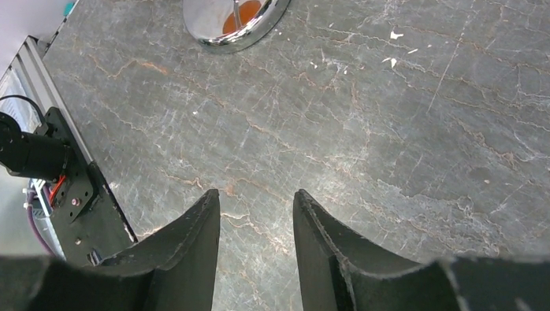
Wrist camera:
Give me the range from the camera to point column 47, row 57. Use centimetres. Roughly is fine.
Around 59 cm.

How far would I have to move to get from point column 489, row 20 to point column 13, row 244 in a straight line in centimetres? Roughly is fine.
Around 68 cm.

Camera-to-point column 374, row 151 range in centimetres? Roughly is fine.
Around 29 cm.

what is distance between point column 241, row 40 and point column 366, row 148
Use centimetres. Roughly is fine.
Around 18 cm.

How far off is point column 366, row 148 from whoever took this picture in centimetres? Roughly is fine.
Around 30 cm.

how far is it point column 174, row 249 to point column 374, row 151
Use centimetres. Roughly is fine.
Around 24 cm.

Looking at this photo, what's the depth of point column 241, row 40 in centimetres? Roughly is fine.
Around 37 cm.

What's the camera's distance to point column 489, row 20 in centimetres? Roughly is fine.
Around 27 cm.

